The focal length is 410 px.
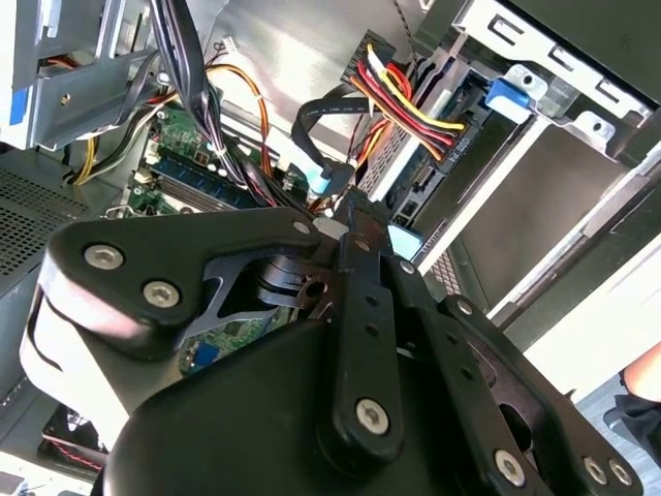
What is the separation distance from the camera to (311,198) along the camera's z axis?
0.332 meters

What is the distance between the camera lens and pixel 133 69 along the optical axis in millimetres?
237

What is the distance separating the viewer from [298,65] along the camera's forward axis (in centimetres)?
30.3

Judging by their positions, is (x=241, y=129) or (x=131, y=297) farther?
(x=241, y=129)

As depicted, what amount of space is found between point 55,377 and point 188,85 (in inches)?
6.60

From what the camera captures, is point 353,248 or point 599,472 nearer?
point 599,472

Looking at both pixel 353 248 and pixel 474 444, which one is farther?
pixel 353 248

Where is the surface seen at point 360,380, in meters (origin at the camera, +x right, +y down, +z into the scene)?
(0.005, 0.023, 0.068)

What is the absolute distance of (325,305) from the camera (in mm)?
97

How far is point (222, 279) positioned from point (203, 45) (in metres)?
0.201

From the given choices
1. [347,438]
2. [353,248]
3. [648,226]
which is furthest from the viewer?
[648,226]

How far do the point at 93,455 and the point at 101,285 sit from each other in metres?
0.313

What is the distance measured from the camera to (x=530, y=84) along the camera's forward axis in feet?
0.505

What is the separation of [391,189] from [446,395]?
0.146 metres

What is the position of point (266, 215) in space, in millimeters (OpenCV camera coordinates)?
(-17, -8, 111)

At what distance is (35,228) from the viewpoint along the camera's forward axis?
281 mm

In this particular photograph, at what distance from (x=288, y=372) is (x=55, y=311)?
42 millimetres

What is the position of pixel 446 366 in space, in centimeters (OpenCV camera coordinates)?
(2.4, 2.4, 8.3)

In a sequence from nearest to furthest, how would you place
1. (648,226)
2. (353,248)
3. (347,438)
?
(347,438)
(353,248)
(648,226)

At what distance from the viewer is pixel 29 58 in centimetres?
14.3

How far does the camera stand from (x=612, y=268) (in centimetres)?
17.6

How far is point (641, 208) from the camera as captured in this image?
0.529 ft

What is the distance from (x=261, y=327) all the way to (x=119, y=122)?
0.246 m
